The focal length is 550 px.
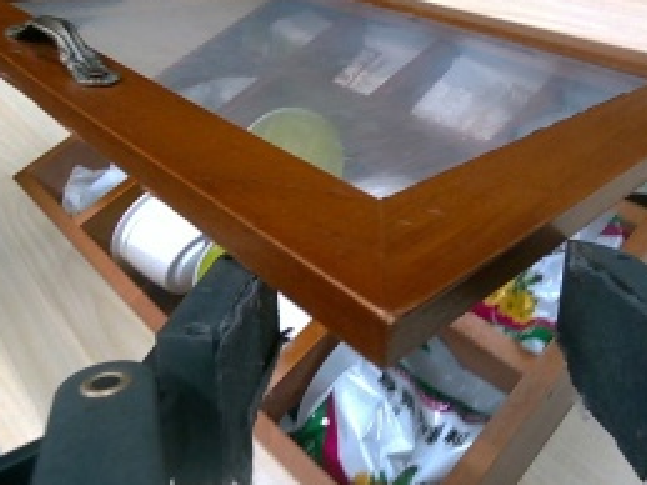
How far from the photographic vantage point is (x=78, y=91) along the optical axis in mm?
125

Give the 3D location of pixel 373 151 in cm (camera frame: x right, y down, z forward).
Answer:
(1.0, -1.8, 11.0)

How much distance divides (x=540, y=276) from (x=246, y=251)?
120mm

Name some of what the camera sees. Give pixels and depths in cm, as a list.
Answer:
- flowered packet (380,423): 15.9 cm

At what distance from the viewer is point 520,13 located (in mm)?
342

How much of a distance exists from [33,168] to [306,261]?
253mm

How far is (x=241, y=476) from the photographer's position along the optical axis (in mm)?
79

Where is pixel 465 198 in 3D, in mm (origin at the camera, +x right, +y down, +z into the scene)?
(23, -7, 87)

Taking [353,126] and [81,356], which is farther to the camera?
[81,356]

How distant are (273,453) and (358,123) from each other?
0.092m

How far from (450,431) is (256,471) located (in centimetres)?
8.1

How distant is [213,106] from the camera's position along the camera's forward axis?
13.8cm

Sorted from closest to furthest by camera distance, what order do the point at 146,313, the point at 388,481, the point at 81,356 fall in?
the point at 388,481, the point at 146,313, the point at 81,356

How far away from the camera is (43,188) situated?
272 millimetres

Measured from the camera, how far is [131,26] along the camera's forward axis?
0.214m

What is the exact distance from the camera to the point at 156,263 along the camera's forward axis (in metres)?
0.235

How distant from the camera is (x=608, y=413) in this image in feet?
0.260

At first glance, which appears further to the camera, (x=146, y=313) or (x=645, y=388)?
(x=146, y=313)
